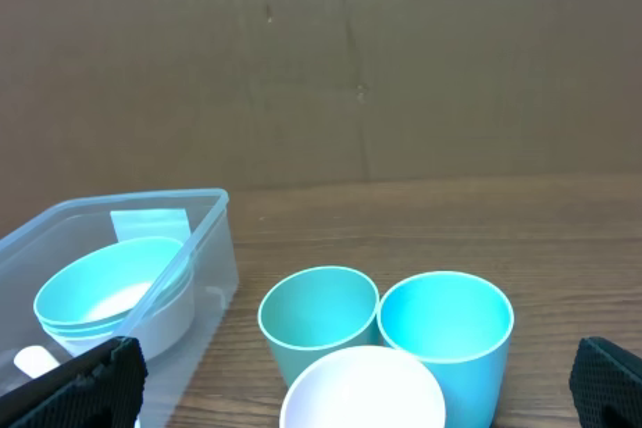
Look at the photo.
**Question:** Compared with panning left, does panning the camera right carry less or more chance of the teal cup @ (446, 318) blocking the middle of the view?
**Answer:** More.

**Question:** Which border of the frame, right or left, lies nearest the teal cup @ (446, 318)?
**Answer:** Right.

